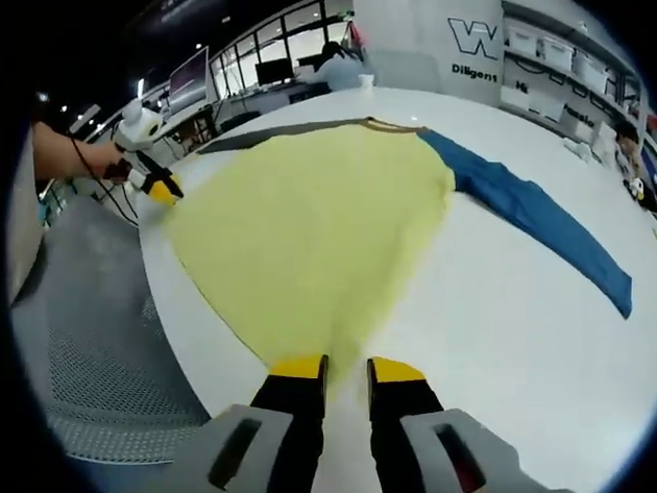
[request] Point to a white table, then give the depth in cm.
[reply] (497,339), 10 centimetres
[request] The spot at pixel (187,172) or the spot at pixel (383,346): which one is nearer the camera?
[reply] spot at pixel (383,346)
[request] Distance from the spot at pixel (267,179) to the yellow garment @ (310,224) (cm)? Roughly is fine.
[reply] 13
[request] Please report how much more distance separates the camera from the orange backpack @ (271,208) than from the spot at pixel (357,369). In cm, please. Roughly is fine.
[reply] can't see any orange backpack
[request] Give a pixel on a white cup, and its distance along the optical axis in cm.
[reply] (365,81), 81 centimetres
